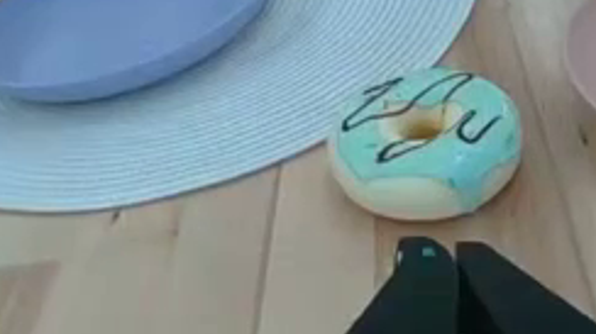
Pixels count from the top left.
width across the donut at <426, 137> (cm): 7.6
range to the donut at <426, 137> (cm): 33.1
